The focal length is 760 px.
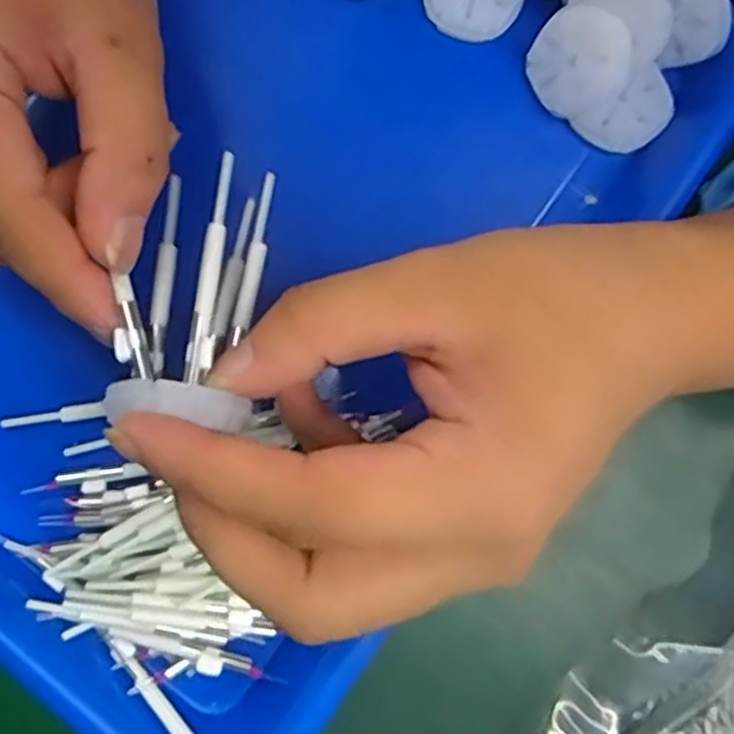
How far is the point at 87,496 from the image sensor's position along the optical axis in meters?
0.26

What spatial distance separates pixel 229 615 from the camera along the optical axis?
0.845 feet

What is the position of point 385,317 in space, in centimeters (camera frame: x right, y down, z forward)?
(0.4, -1.3, 18.6)

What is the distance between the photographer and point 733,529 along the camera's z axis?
0.30 metres

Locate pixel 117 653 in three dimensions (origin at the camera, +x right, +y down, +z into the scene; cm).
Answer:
(-8.3, 9.3, 25.9)

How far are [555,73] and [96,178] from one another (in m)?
0.18

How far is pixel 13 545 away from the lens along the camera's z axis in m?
0.26

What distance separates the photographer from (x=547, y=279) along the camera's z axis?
0.21 meters

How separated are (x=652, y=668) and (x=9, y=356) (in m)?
0.25

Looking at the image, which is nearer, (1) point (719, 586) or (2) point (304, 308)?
(2) point (304, 308)

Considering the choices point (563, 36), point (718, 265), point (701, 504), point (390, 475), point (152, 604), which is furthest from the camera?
point (701, 504)

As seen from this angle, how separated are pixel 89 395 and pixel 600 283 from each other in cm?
17.3

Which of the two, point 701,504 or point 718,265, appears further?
point 701,504

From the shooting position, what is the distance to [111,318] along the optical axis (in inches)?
7.66

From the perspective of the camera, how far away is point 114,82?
0.602 ft

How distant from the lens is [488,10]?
11.28 inches

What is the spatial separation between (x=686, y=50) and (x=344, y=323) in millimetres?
187

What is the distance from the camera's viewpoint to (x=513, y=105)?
313mm

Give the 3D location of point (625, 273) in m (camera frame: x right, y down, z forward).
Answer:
(0.068, -0.026, 0.211)

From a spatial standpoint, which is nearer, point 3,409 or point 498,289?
point 498,289

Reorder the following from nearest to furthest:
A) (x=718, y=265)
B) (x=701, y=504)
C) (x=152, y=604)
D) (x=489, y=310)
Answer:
1. (x=489, y=310)
2. (x=718, y=265)
3. (x=152, y=604)
4. (x=701, y=504)

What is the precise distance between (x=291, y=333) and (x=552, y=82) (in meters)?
0.16

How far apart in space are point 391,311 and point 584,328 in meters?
0.05
